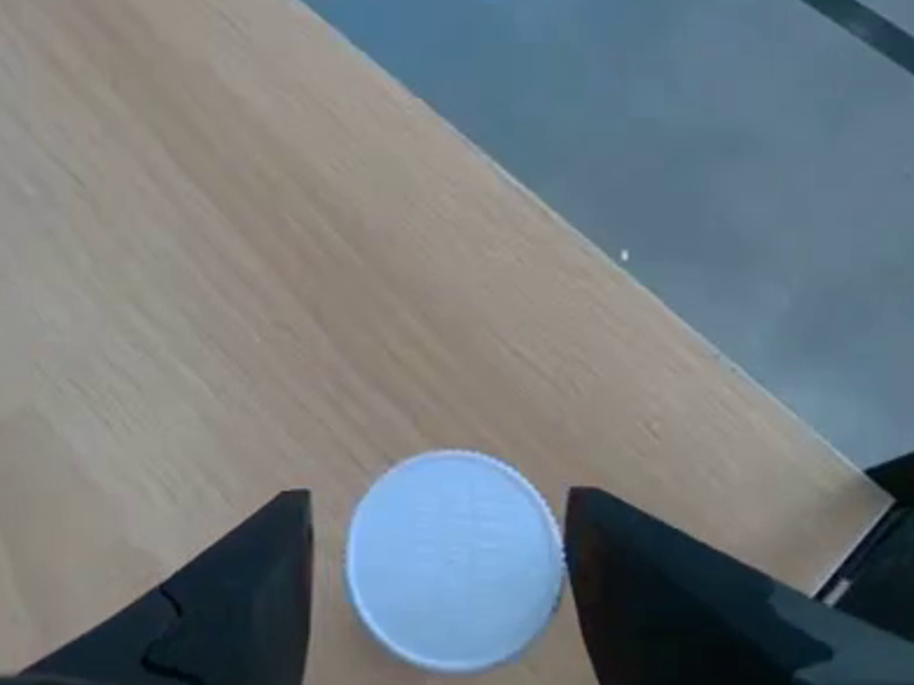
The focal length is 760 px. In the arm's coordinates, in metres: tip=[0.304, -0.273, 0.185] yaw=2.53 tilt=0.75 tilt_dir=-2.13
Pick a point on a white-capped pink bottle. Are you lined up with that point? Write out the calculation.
White-capped pink bottle: at (452, 559)
Spot straight below the gripper: (453, 516)
Error right in the image ≈ -0.001 m
Error up in the image ≈ -0.008 m
Image right, in the arm's axes = (cos(yaw), sin(yaw)) = (cos(2.53), sin(2.53)) = (-0.819, 0.574)
Image up, in the arm's axes = (-sin(yaw), cos(yaw)) = (-0.574, -0.819)
Move = error right * image right + error up * image up = -0.001 * (-0.819, 0.574) + (-0.008) * (-0.574, -0.819) = (0.005, 0.006) m
New position = tip + move = (0.304, -0.273) + (0.005, 0.006) = (0.309, -0.267) m
Distance to move = sqrt(0.005^2 + 0.006^2) = 0.008 m
Lined up (within 0.02 m)? 0.008 < 0.02, so yes
